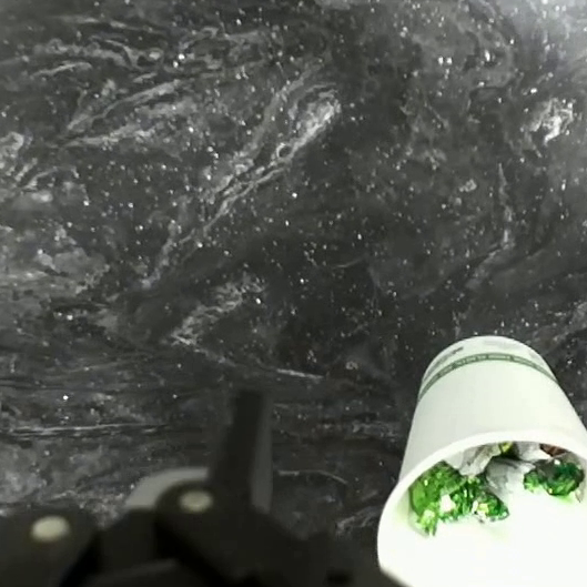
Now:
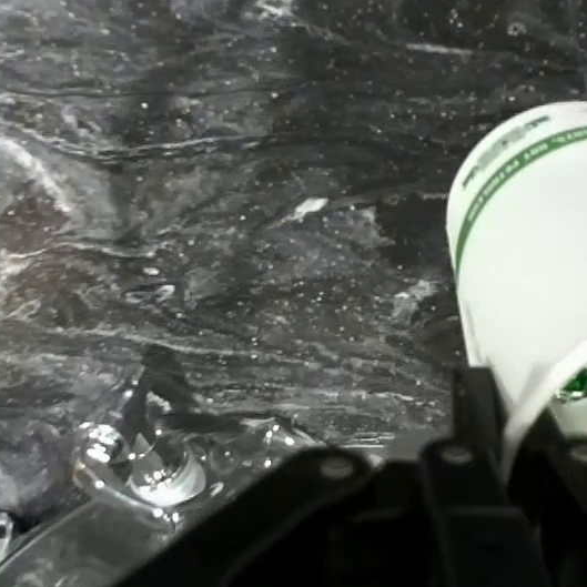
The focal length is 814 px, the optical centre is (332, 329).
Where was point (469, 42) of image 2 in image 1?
[320, 371]
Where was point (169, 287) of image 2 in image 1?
hidden
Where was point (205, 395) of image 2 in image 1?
out of view
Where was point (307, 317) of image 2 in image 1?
hidden
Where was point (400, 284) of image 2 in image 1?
hidden
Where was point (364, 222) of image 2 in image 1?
hidden
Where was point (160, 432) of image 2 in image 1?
out of view
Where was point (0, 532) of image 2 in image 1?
out of view
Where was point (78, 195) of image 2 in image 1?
out of view
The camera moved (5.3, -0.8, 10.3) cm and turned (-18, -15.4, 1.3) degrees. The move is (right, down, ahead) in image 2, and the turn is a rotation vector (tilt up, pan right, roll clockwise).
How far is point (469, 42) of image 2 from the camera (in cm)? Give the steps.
In image 1: (320, 371)
Lens distortion: small
Corrected for the turn = (320, 371) rotated by (18, 15.4, -1.3) degrees = (547, 103)
Parallax in x = 547 - 469 = 78 px
Pixels from centre = 547 - 332 = 215 px
Depth = (focal length · move right - pixels from centre · move ahead) / parallax = (814 · 5.3 - 215 · 10.3) / 78 = (4314.2 - 2214.5) / 78 = 2099.7 / 78 = 26.9 cm
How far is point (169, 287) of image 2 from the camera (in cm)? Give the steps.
In image 1: hidden, so can't triangulate
Depth by eye ≈ 39.2 cm
